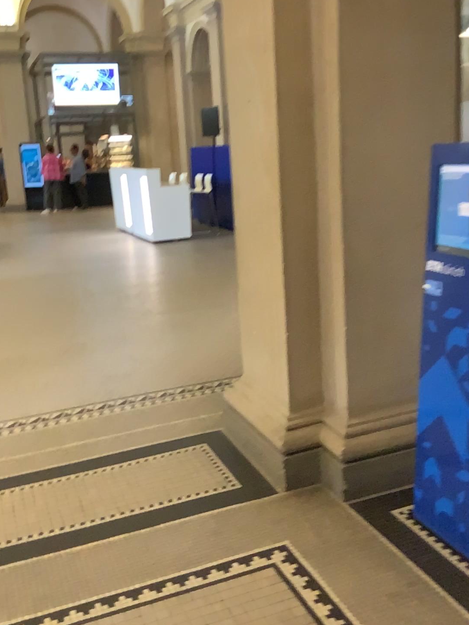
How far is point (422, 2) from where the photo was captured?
262 centimetres

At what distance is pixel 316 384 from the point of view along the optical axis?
294 centimetres

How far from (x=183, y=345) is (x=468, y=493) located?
2851 mm

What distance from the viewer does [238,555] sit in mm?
2475

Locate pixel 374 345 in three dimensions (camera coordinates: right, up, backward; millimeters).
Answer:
(583, -137, -2867)

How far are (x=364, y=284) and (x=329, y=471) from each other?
0.79 meters

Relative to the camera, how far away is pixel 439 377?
8.08 feet

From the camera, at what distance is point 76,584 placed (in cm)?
236

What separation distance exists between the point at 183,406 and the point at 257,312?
103 centimetres

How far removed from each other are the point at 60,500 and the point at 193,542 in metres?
0.70

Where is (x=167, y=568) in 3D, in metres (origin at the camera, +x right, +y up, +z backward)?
(-0.23, -0.88, -2.42)

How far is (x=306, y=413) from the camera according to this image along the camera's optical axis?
2944mm

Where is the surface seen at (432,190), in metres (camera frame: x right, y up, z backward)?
(0.70, 0.43, -2.40)

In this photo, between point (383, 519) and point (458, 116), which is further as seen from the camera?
point (458, 116)

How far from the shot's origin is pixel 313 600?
7.30 ft

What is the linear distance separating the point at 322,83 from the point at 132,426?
2039 millimetres

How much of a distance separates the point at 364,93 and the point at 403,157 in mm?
303

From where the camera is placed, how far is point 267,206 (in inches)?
114

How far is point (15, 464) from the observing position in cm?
330
